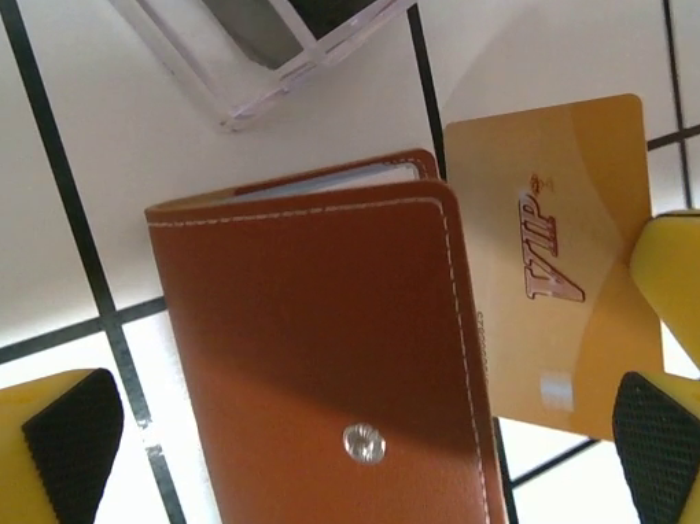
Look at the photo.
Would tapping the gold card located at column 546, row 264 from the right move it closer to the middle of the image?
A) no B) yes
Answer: B
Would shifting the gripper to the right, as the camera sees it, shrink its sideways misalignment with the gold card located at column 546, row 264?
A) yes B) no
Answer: A
